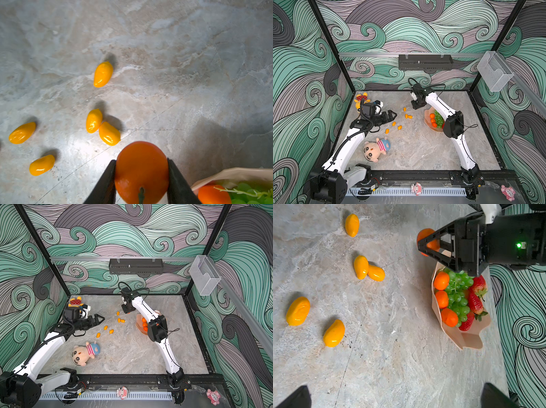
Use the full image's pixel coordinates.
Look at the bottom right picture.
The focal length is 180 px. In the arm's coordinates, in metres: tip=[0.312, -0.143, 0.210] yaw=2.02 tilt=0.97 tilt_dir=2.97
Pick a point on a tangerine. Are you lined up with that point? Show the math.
Tangerine: pixel (424, 236)
Going straight down, the gripper lands at: (301, 360)
Offset right in the image ≈ 0.133 m
Offset up in the image ≈ 0.178 m
Image right, in the arm's axes = (cos(yaw), sin(yaw)) = (cos(2.02), sin(2.02)) = (-0.434, 0.901)
Image up, in the arm's axes = (-sin(yaw), cos(yaw)) = (-0.901, -0.434)
Move = offset right × image right + offset up × image up = 0.133 × (-0.434, 0.901) + 0.178 × (-0.901, -0.434) = (-0.218, 0.043) m
Goal = tip + move = (0.312, -0.143) + (-0.218, 0.043) = (0.094, -0.100) m
Distance to move = √((-0.218)² + 0.043²) = 0.222 m
Lined up (within 0.02 m)? 0.222 ≥ 0.02, so no
